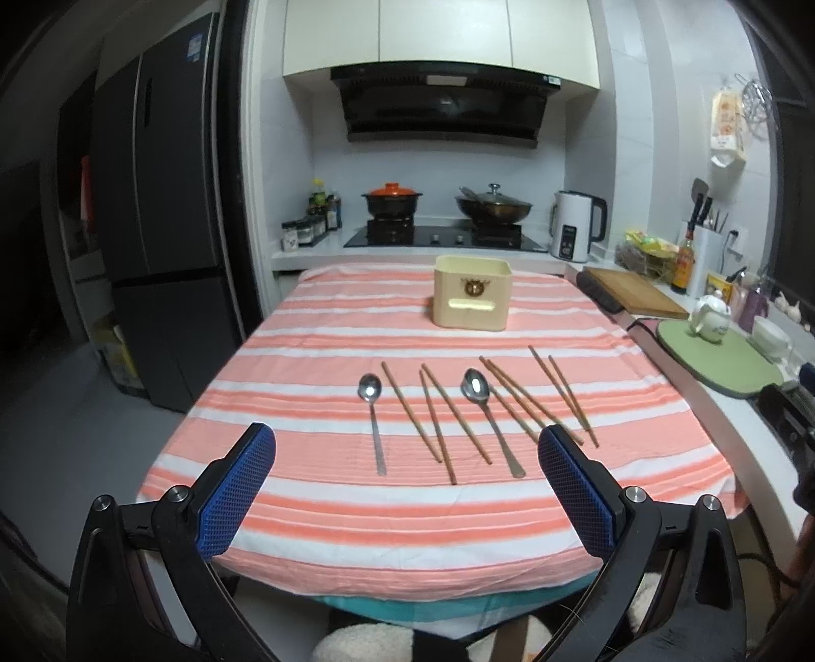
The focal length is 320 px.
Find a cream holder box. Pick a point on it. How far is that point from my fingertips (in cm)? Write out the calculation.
Where the fingertips would meet: at (404, 419), depth ≈ 13.1 cm
Cream holder box: at (471, 298), depth ≈ 62.2 cm
Ahead = object depth - fingertip depth = 62.2 - 13.1 = 49.1 cm
Right of the fingertips ≈ 13.6 cm
Down from the fingertips ≈ -11.3 cm
Total distance = sqrt(ahead^2 + right^2 + down^2) = sqrt(49.1^2 + 13.6^2 + (-11.3)^2) = 52.2 cm
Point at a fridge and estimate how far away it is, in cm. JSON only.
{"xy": [153, 255], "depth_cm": 96.4}
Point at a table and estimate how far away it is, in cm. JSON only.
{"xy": [315, 326], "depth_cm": 67.0}
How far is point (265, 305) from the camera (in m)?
1.035
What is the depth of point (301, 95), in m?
1.047
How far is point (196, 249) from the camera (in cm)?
94.6
